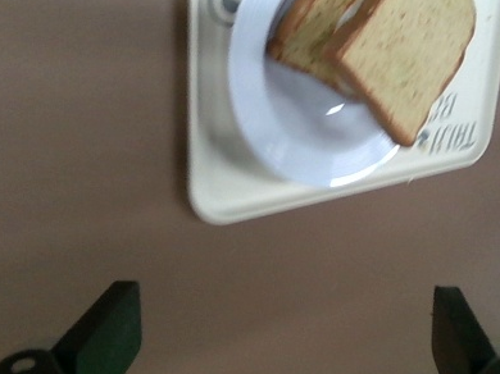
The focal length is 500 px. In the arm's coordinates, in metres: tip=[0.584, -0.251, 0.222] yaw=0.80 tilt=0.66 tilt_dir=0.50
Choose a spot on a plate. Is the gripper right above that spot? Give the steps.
Plate: at (317, 137)
Going straight down, the gripper lands at: (108, 148)
Gap right in the picture ~ 0.176 m
Gap up in the picture ~ -0.027 m, after correcting for the viewing angle (in raw pixels, the point is above the landing spot)
Picture right, in the arm's axes = (cos(yaw), sin(yaw)) = (cos(0.80), sin(0.80)) = (0.697, 0.717)
Picture up, in the arm's axes = (-sin(yaw), cos(yaw)) = (-0.717, 0.697)
Move = gap right * picture right + gap up * picture up = 0.176 * (0.697, 0.717) + (-0.027) * (-0.717, 0.697) = (0.142, 0.107) m
Goal = tip + move = (0.584, -0.251) + (0.142, 0.107) = (0.726, -0.144) m
Length of the move = sqrt(0.142**2 + 0.107**2) = 0.178 m
Lined up (within 0.02 m)? 0.178 >= 0.02, so no
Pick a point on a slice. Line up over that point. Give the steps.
Slice: at (399, 51)
Going straight down, the gripper lands at: (108, 148)
Gap right in the picture ~ 0.197 m
Gap up in the picture ~ 0.055 m
Picture right, in the arm's axes = (cos(yaw), sin(yaw)) = (cos(0.80), sin(0.80)) = (0.697, 0.717)
Picture up, in the arm's axes = (-sin(yaw), cos(yaw)) = (-0.717, 0.697)
Move = gap right * picture right + gap up * picture up = 0.197 * (0.697, 0.717) + 0.055 * (-0.717, 0.697) = (0.098, 0.180) m
Goal = tip + move = (0.584, -0.251) + (0.098, 0.180) = (0.682, -0.071) m
Length of the move = sqrt(0.098**2 + 0.180**2) = 0.205 m
Lined up to begin with (within 0.02 m)? 0.205 >= 0.02, so no
